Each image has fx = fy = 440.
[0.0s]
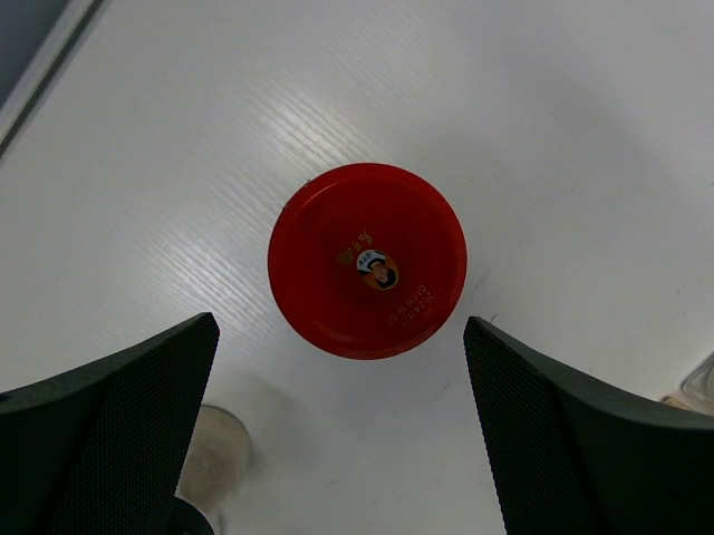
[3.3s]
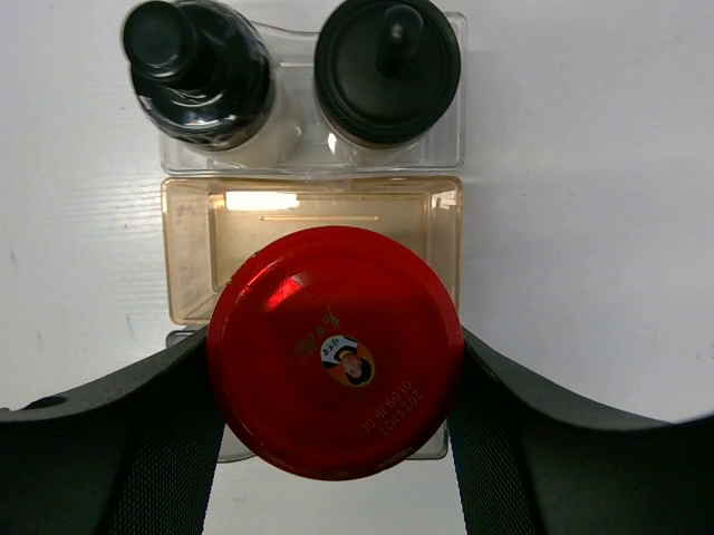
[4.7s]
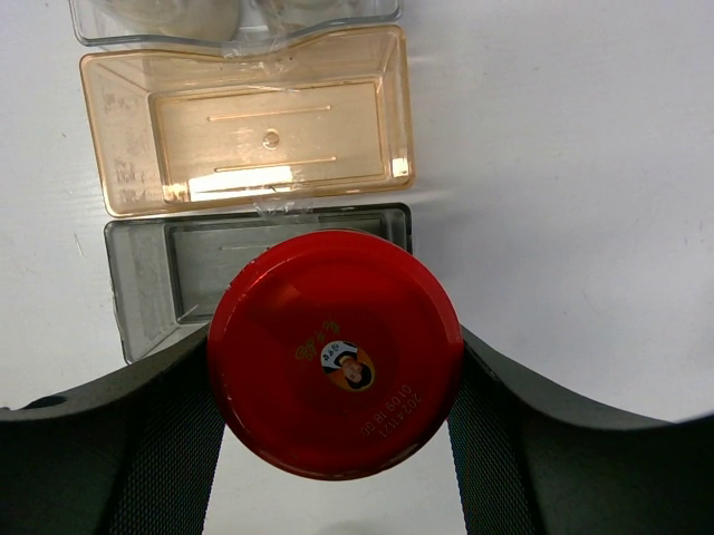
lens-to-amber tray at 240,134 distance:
10.9 in
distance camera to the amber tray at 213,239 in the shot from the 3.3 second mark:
11.6 in
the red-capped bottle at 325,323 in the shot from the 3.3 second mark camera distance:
4.2 in
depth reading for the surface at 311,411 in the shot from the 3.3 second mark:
4.2 in
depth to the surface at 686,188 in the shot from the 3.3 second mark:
11.6 in
